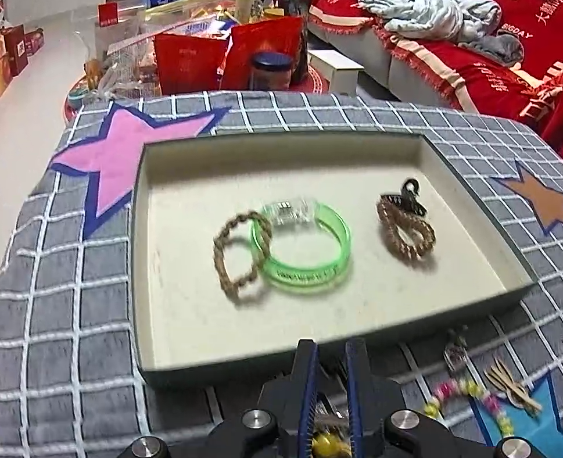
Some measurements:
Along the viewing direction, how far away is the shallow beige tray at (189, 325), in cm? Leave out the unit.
22.1
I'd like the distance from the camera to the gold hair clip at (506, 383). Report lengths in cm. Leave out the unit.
20.1
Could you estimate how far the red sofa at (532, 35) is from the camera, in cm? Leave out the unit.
124.7
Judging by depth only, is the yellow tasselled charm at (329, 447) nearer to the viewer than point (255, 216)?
Yes
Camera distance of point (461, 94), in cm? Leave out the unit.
111.7
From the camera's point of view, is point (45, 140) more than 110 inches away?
No
